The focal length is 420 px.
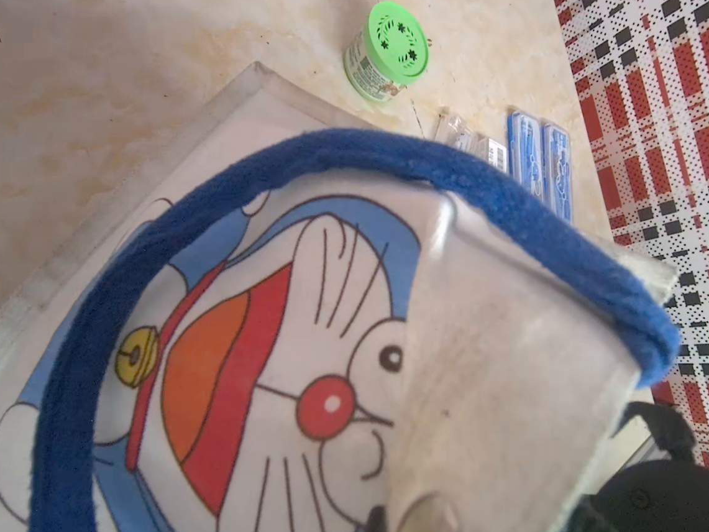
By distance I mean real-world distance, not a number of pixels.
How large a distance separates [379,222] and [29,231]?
26.0 cm

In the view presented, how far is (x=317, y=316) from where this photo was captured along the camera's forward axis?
4.98 inches

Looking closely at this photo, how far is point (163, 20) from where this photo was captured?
13.70 inches

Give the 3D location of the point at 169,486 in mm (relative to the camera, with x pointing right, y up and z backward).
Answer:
(-56, -63, -130)

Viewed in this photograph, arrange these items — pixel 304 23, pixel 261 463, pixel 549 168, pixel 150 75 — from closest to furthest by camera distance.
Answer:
pixel 261 463
pixel 150 75
pixel 304 23
pixel 549 168

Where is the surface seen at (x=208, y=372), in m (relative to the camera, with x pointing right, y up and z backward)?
(-0.047, -0.033, -0.141)

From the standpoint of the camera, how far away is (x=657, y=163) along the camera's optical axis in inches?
24.60

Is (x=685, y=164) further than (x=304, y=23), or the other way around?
(x=685, y=164)

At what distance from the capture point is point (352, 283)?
4.88 inches

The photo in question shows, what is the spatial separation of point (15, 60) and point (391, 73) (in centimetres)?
27.5

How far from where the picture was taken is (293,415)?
117mm

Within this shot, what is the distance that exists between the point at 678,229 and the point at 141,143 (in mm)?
726

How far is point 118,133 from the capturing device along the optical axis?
31.7 cm

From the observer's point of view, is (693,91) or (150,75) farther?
(693,91)

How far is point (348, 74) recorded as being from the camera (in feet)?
1.40

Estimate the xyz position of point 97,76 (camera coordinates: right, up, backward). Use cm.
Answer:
(-17.7, 12.3, -31.8)

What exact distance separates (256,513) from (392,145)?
10.4 cm

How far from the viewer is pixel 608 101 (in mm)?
670

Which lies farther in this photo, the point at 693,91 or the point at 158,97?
the point at 693,91

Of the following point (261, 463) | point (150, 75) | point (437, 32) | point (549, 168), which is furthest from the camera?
point (549, 168)

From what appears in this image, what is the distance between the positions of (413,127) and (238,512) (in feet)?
1.36

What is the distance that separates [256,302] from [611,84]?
2.453ft

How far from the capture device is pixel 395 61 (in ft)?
1.31
